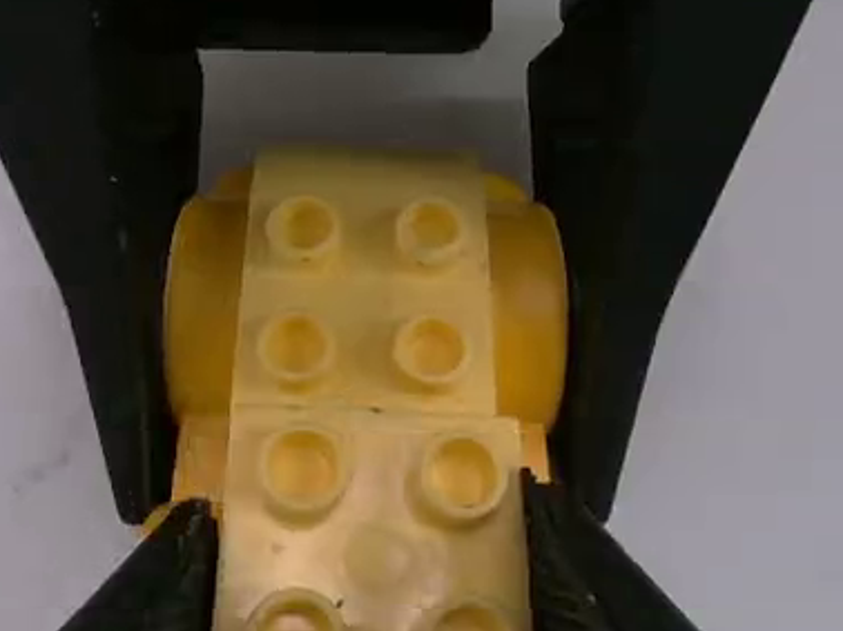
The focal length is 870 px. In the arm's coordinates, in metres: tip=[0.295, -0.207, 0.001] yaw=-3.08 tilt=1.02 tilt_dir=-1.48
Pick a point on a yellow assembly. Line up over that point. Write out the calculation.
Yellow assembly: at (373, 420)
Where the gripper would land: (373, 540)
Offset right in the image ~ 0.000 m
Offset up in the image ~ 0.011 m
Image right, in the arm's axes = (cos(yaw), sin(yaw)) = (cos(-3.08), sin(-3.08)) = (-0.998, -0.062)
Image up, in the arm's axes = (-sin(yaw), cos(yaw)) = (0.062, -0.998)
Move = offset right * image right + offset up * image up = 0.000 * (-0.998, -0.062) + 0.011 * (0.062, -0.998) = (0.001, -0.011) m
Target = tip + move = (0.295, -0.207) + (0.001, -0.011) = (0.296, -0.218) m
Distance to move = sqrt(0.001**2 + (-0.011)**2) = 0.011 m
Lined up to begin with (within 0.02 m)? 0.011 < 0.02, so yes
